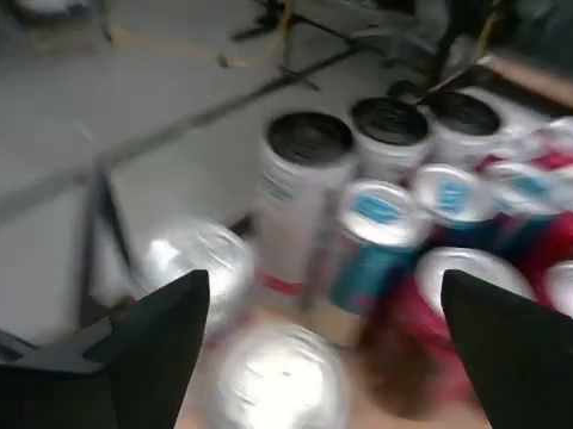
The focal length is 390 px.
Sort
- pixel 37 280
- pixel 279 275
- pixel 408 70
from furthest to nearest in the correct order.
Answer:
pixel 408 70 > pixel 37 280 > pixel 279 275

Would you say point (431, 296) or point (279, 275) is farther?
point (279, 275)

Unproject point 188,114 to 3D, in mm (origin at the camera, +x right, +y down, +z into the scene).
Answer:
(-529, -535, 2081)

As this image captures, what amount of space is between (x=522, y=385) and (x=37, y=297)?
1467 millimetres

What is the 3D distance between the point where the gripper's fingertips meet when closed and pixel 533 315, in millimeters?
51

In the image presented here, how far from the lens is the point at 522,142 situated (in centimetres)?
31.0

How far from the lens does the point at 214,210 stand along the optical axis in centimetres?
159.9

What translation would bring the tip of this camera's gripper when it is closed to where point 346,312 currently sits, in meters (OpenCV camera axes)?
(0.029, 0.044, 0.143)

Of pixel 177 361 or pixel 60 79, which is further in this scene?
pixel 60 79

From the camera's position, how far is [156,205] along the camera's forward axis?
1591 millimetres

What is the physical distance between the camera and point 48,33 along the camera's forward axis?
257.3cm

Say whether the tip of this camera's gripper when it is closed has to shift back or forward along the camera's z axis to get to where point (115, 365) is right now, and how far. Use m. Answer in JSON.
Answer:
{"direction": "back", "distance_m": 0.049}

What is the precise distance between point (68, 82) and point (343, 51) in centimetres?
182.2

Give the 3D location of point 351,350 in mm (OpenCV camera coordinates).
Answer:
(50, 106, 298)

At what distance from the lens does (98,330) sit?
0.225ft

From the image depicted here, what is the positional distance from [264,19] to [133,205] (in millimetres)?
2211

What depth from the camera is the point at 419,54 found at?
270.0 cm

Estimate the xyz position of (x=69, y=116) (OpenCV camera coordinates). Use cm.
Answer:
(-110.7, -50.3, 196.8)

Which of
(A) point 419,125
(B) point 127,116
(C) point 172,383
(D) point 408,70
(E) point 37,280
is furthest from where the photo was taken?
(D) point 408,70

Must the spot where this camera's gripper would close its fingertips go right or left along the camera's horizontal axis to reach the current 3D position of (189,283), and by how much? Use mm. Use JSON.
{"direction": "left", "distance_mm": 34}

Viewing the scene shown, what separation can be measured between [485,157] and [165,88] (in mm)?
2272

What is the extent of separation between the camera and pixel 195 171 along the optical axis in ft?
5.803

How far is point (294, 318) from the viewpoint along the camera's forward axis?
0.321 meters

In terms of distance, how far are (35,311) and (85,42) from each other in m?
2.044

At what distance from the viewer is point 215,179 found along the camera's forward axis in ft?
5.710

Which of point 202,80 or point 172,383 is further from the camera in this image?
point 202,80

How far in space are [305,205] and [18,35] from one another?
3.120 m
